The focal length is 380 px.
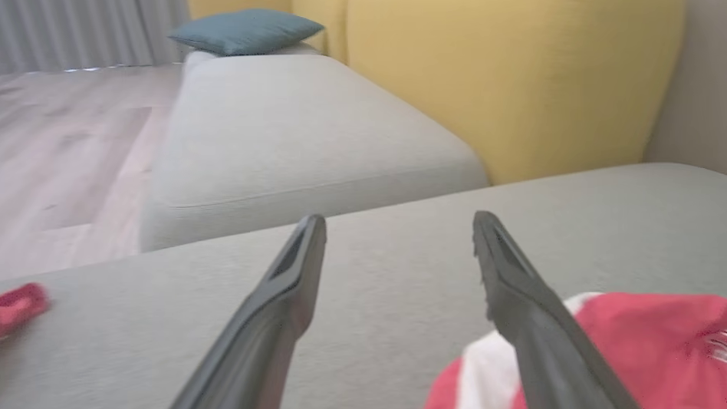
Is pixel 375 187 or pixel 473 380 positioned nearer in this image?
pixel 473 380

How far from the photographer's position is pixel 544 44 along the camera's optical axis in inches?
21.53

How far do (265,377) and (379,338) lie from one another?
0.201 m

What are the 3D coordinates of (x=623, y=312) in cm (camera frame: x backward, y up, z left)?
(-18.2, -5.6, -13.4)

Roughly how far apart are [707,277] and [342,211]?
434mm

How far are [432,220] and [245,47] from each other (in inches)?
52.19

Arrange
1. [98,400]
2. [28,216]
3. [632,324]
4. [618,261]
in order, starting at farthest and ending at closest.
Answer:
[28,216], [618,261], [98,400], [632,324]

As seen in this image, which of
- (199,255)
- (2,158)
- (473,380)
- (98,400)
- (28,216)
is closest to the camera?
(473,380)

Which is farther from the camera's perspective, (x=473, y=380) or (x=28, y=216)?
(x=28, y=216)

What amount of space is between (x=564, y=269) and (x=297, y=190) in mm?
372

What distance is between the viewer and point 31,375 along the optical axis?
0.249 m

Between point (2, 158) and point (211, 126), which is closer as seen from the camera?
point (211, 126)

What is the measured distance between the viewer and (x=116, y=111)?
6.660 ft

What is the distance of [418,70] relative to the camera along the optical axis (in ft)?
3.044

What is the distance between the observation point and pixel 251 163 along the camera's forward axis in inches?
22.87

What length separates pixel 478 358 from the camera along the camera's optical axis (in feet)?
0.540

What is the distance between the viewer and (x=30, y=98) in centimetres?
227.8

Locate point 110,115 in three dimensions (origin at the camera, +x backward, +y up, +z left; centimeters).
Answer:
(-198.2, 45.5, 128.5)

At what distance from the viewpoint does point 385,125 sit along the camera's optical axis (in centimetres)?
71.1

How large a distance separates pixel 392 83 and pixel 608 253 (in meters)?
0.890

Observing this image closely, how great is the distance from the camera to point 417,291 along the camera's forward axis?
0.295 m

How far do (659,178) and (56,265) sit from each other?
1.254m

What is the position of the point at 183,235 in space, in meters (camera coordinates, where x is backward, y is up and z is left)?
(-0.521, -0.041, 0.238)
